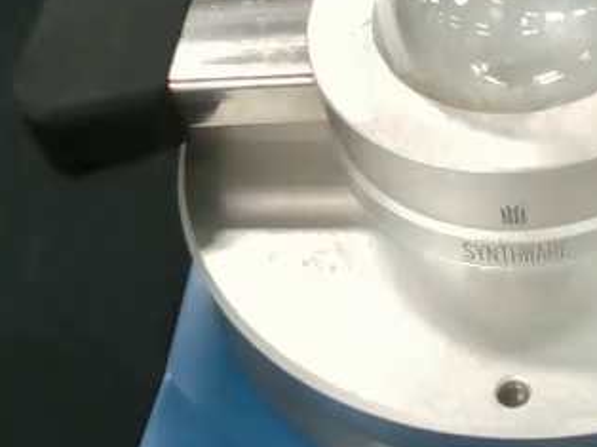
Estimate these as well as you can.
Input: From the camera's point of view, which is nearer: point (168,101) or point (44,360)?
Output: point (168,101)
Input: How far off is point (419,295) from whoever took this picture? Roughly is fine.
Output: 22 cm
Input: Find the depth of point (548,86). Roughly is fine.
Output: 20 cm
Input: Point (525,208) — depth? Roughly is fine.
Output: 20 cm
